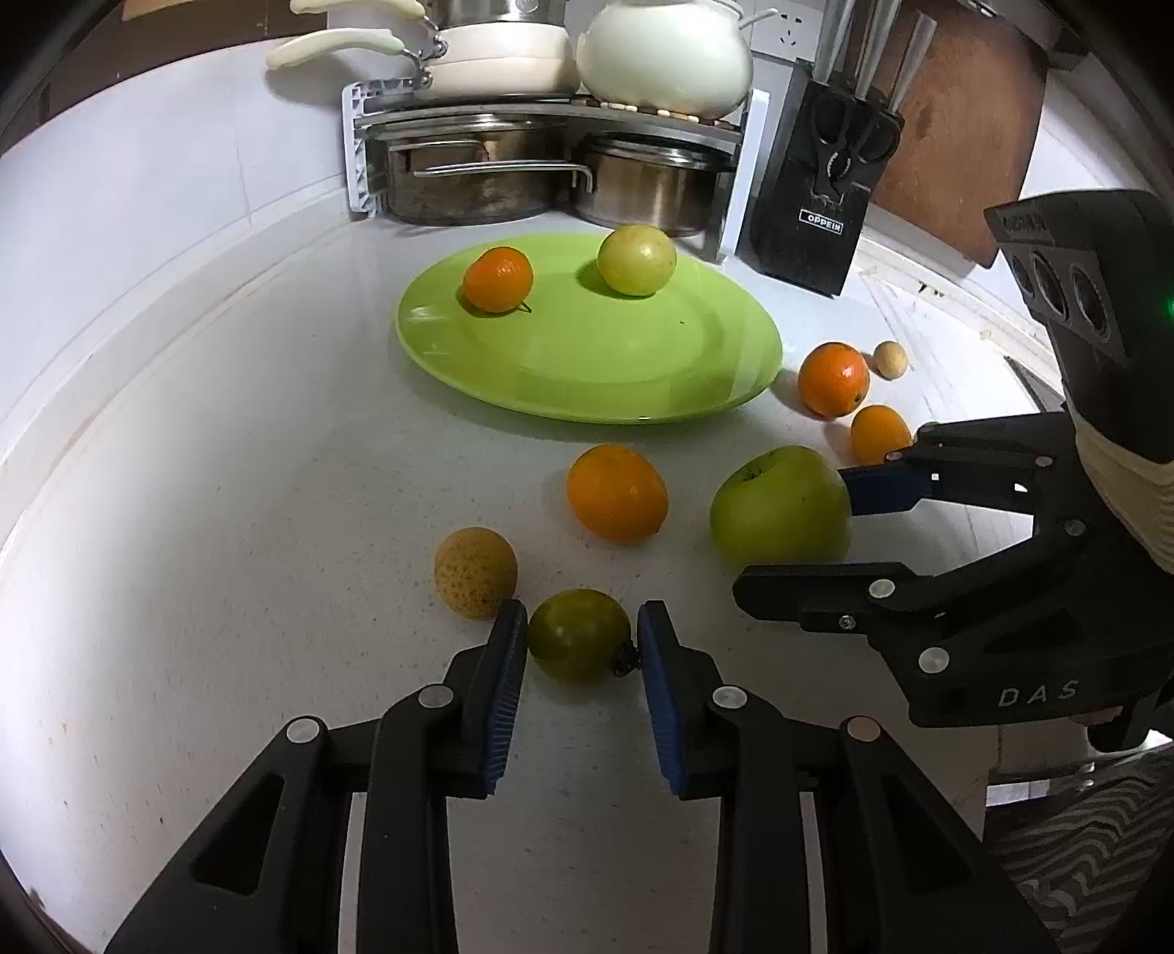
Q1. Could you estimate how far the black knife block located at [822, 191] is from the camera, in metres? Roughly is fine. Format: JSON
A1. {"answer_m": 0.28}

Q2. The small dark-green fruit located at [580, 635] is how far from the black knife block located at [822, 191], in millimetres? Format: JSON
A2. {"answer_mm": 400}

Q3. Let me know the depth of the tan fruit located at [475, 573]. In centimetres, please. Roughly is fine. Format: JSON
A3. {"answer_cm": 13}

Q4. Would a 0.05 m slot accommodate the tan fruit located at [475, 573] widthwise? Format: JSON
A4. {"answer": true}

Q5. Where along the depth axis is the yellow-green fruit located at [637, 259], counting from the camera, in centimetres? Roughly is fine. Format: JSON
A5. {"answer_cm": 24}

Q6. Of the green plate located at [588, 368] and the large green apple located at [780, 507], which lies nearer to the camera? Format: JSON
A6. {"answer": "large green apple"}

